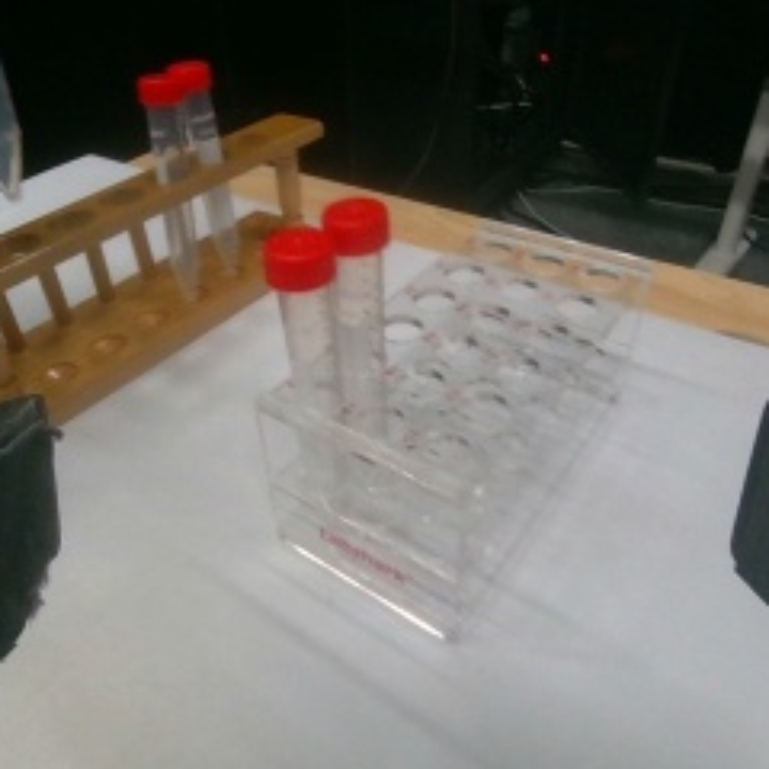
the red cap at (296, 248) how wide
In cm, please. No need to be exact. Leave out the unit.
2

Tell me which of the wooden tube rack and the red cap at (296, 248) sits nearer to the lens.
red cap

